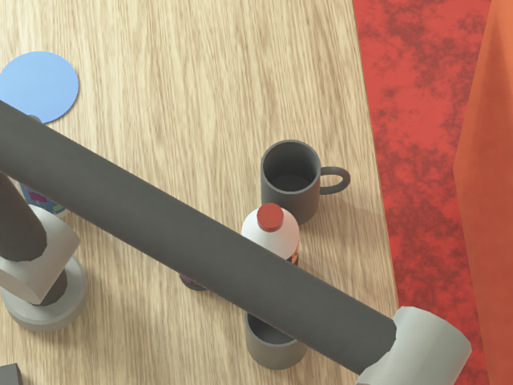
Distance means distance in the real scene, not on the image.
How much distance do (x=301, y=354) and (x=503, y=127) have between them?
2.007 ft

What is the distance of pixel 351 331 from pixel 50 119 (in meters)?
0.705

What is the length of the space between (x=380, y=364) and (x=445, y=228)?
4.535 ft

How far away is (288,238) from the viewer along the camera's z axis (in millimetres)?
1810

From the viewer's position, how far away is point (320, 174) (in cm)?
187.9

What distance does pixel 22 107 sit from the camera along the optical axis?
2015mm

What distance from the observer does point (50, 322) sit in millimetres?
1868

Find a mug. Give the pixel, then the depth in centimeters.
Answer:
[295, 175], 197.2 centimeters

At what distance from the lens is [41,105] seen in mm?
2016

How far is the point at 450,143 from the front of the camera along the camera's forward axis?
284.8 cm

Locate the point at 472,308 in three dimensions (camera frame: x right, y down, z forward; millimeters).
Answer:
(364, 195, 2720)

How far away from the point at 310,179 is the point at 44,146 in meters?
0.543

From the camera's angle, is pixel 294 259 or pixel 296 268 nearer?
pixel 296 268

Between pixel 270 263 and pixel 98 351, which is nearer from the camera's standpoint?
pixel 270 263

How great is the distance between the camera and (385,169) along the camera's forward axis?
282.8 centimetres

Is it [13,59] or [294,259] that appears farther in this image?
[13,59]

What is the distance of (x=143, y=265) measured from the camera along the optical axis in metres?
1.931

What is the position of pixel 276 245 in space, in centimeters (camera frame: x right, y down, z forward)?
(2.3, 6.0, 180.5)
